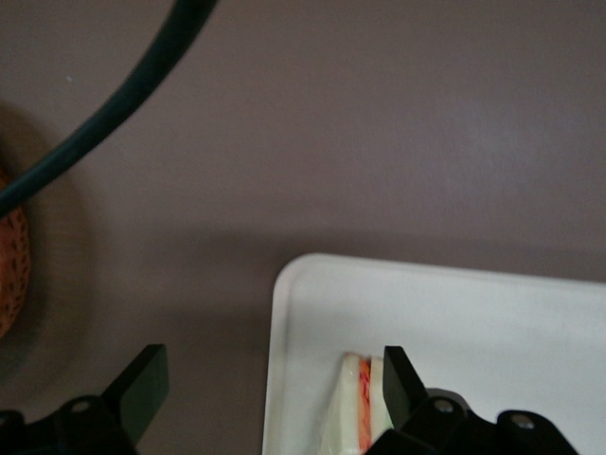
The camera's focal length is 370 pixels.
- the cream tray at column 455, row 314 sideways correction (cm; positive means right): 12.1
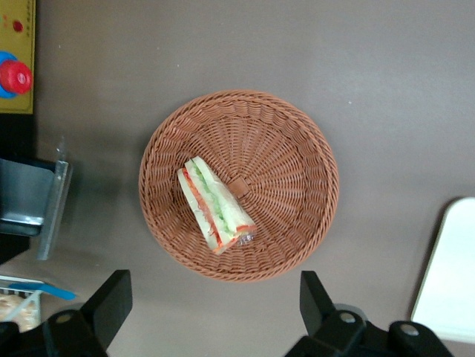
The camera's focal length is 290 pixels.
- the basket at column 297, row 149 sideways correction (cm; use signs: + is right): 10.4
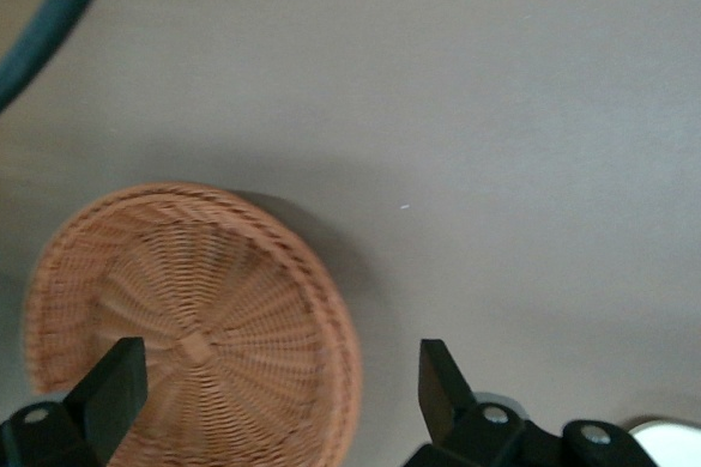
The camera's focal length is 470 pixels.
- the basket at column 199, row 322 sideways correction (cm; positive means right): -9.2
